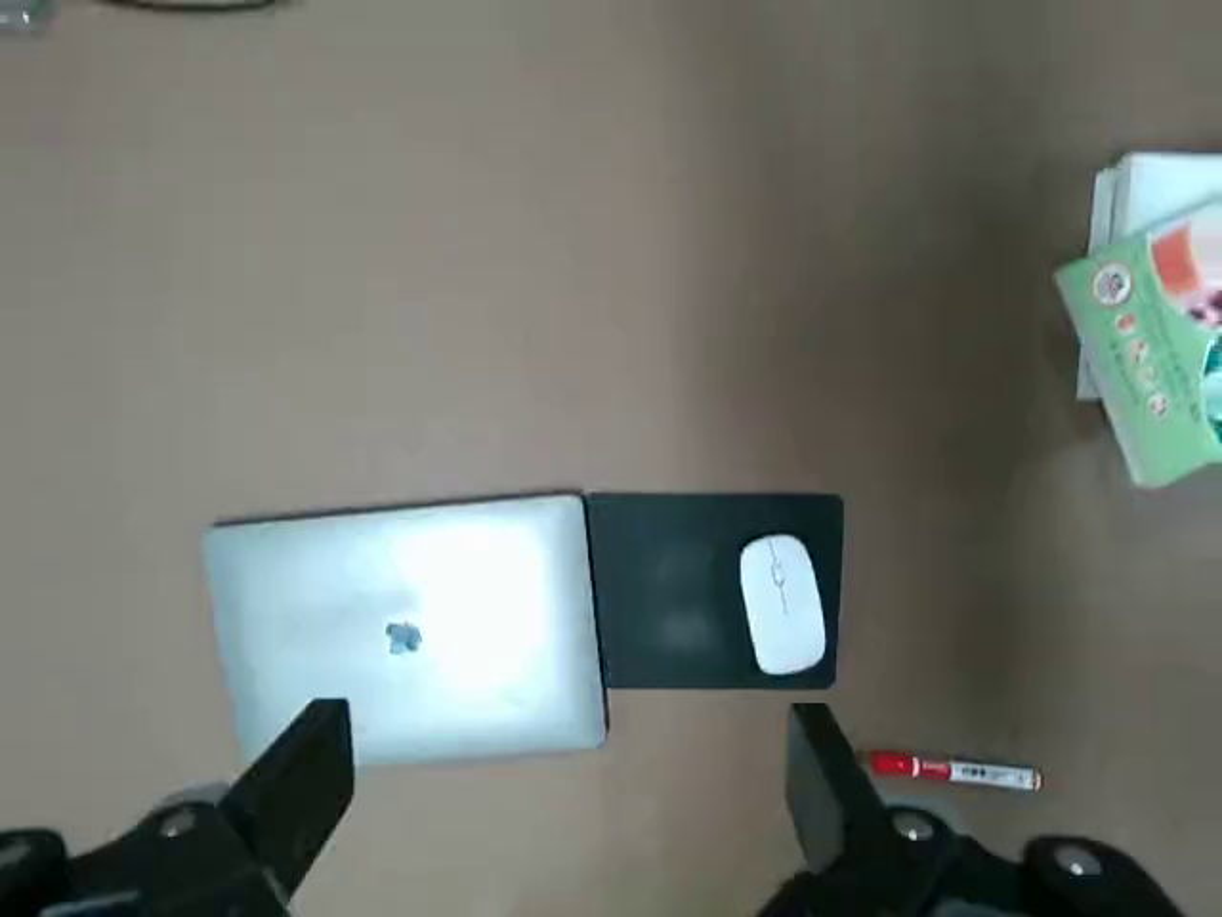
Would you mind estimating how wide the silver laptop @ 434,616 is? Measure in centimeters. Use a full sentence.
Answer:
The real-world width of the silver laptop @ 434,616 is close to 20.7 centimeters.
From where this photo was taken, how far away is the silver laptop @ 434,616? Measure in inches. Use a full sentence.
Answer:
From where the picture was taken, the silver laptop @ 434,616 is about 23.3 inches away.
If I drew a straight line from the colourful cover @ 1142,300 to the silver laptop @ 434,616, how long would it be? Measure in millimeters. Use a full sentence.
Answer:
The colourful cover @ 1142,300 and the silver laptop @ 434,616 are 583 millimeters apart.
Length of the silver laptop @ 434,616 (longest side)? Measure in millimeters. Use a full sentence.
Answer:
Judging from the image, the silver laptop @ 434,616 is about 307 millimeters long.
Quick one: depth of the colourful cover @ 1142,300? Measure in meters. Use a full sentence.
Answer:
In camera coordinates, the colourful cover @ 1142,300 has a depth of 0.533 meters.
